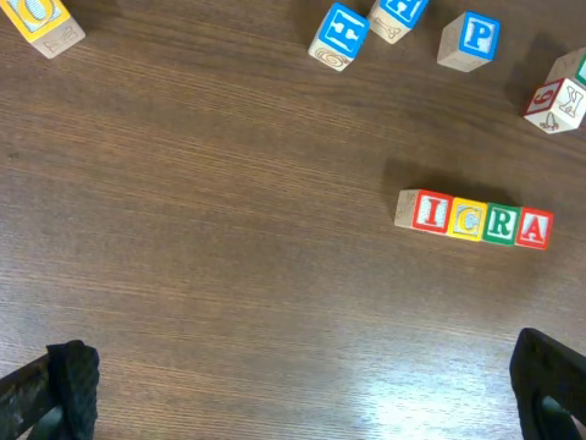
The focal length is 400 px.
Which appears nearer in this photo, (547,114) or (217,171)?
(217,171)

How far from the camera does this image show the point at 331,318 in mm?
319

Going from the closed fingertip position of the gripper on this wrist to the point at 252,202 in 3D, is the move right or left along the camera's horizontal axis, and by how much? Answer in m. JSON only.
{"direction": "left", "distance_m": 0.030}

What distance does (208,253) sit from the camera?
0.976 feet

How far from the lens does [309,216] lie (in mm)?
311

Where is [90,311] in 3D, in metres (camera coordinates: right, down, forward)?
(-0.146, 0.066, 0.284)

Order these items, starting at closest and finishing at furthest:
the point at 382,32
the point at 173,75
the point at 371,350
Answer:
the point at 173,75, the point at 382,32, the point at 371,350

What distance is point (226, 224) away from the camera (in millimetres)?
299

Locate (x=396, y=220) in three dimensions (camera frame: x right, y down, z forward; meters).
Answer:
(0.084, 0.001, 0.322)

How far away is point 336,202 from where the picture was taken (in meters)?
0.314

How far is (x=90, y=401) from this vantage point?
0.286ft

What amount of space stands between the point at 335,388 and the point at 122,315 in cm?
17.6

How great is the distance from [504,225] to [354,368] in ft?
0.544

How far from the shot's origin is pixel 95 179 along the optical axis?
0.280 meters

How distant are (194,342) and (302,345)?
0.084 metres

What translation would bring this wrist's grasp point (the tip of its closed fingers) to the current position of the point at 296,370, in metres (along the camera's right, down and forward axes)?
(0.004, 0.087, 0.221)

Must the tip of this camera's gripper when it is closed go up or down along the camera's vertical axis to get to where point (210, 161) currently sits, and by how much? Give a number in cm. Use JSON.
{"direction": "up", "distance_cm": 7.7}

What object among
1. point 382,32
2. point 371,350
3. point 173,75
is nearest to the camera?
point 173,75

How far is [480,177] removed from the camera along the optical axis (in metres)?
0.337

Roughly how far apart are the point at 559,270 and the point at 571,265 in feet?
0.045

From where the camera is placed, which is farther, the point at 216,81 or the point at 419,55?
the point at 419,55

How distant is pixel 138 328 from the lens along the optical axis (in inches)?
11.46

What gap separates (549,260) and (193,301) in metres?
0.313

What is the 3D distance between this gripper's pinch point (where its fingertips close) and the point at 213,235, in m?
0.212

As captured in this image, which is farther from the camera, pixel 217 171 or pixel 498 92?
pixel 498 92

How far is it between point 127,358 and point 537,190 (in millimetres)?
367

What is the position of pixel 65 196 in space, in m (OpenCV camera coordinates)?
(-0.160, -0.017, 0.276)
